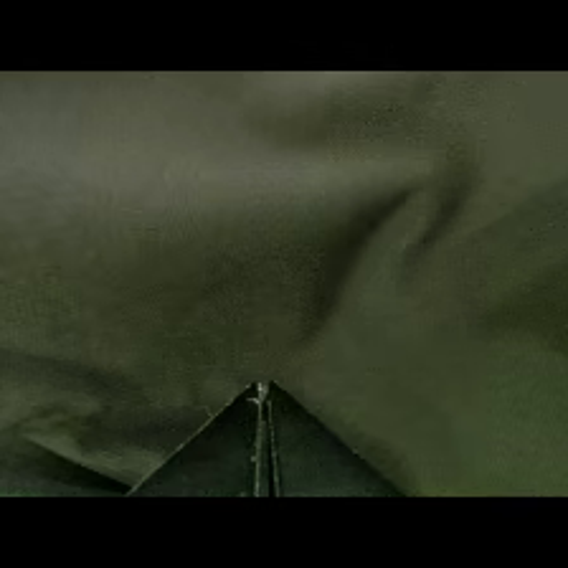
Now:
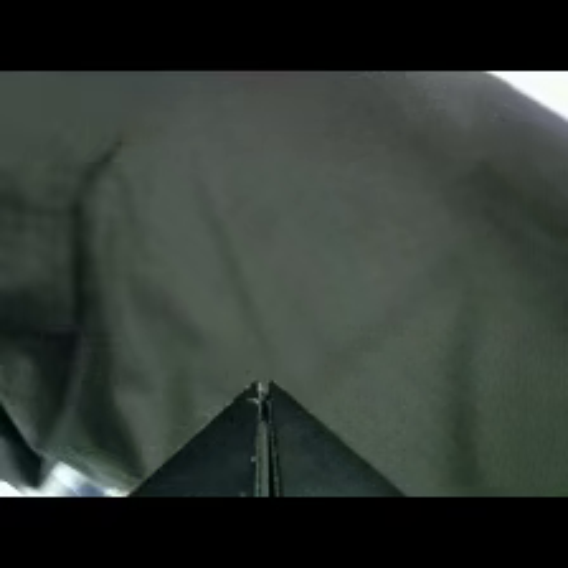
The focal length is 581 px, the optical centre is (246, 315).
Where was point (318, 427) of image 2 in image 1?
on the gripper
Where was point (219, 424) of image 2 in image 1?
on the gripper
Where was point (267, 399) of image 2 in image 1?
on the gripper
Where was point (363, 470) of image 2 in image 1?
on the gripper
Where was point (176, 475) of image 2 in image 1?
on the gripper
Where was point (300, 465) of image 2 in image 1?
on the gripper
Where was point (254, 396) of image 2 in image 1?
on the gripper
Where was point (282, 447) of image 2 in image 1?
on the gripper
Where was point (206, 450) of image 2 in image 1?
on the gripper
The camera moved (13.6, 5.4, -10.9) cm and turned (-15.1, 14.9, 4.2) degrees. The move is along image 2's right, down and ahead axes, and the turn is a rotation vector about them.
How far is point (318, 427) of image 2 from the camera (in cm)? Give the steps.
Match in image 1: it moves with the camera, so can't triangulate
Depth by eye ≈ 13.2 cm
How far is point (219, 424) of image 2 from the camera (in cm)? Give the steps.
Match in image 1: it moves with the camera, so can't triangulate
Depth by eye ≈ 13.3 cm
